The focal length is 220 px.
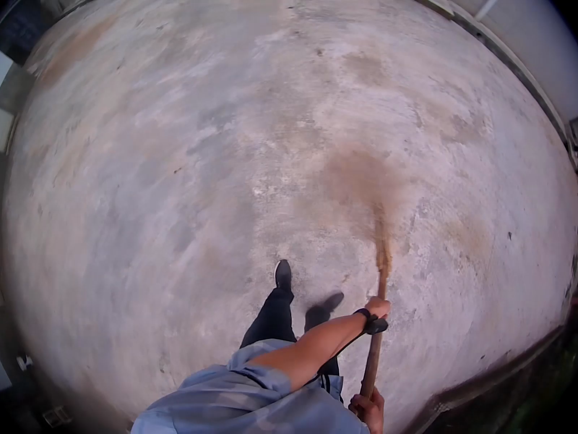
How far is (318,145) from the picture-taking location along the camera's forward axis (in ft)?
4.679

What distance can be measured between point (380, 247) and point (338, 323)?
52.1 centimetres

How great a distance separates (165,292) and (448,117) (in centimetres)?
269.3

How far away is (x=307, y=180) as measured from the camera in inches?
55.62

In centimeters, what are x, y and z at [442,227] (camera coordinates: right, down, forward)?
(121.7, 9.7, 145.1)

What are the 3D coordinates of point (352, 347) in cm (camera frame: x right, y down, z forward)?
(47.1, 96.1, 138.2)

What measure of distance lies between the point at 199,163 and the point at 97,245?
1.160 meters

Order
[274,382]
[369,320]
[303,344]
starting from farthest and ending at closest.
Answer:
[369,320] > [303,344] > [274,382]

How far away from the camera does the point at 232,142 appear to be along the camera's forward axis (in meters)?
1.440

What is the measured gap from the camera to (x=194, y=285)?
1.327 metres

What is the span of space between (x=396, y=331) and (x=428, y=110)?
1808 millimetres

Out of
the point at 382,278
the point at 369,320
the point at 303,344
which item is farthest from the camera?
the point at 382,278

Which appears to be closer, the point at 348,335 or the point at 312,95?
the point at 348,335

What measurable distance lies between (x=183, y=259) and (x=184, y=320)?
17.55 inches

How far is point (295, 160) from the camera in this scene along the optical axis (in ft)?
4.684

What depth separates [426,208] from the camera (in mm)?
1444

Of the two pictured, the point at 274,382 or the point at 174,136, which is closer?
the point at 274,382

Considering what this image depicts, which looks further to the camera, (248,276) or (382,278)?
(248,276)

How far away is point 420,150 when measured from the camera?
1446 mm

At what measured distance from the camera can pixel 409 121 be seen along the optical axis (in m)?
1.447

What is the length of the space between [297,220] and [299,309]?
58.8 centimetres

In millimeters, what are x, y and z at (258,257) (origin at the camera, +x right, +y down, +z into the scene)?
(-189, 256, 1377)

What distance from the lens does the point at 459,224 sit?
146.2 cm
